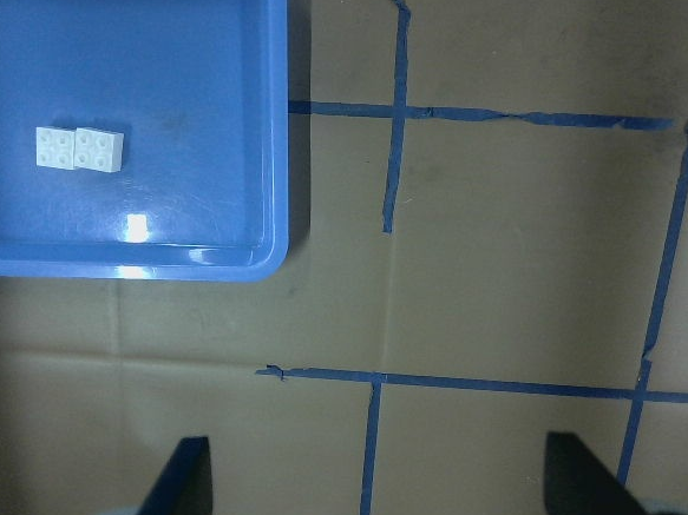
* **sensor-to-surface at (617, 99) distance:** 43.6 cm.
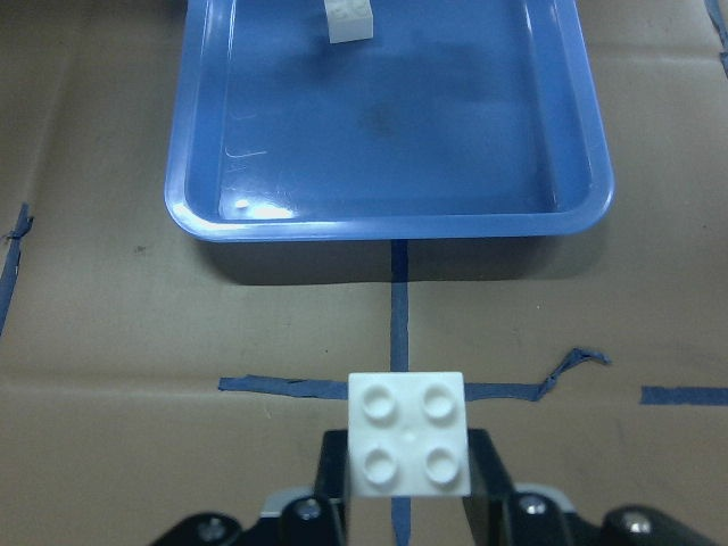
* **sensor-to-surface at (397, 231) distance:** 29.6 cm.
